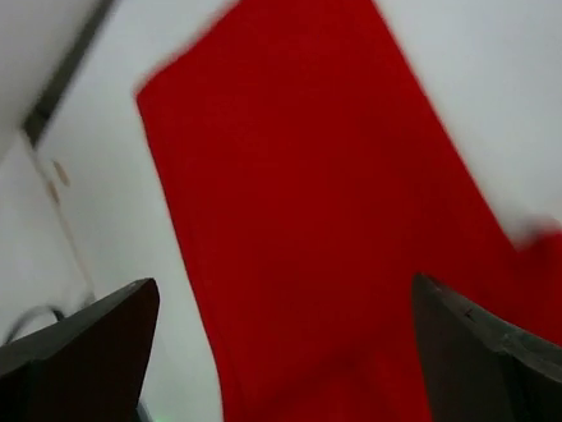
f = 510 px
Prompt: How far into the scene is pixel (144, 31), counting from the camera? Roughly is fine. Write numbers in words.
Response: thirty-six centimetres

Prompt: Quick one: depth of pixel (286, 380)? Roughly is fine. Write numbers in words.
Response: twenty-seven centimetres

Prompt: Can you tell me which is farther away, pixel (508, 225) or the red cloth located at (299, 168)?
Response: the red cloth located at (299, 168)

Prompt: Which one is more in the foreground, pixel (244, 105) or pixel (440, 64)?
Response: pixel (440, 64)

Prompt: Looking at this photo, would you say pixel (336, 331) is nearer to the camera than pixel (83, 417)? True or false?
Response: false

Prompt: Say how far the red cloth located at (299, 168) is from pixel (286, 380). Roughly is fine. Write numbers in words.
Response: eleven centimetres

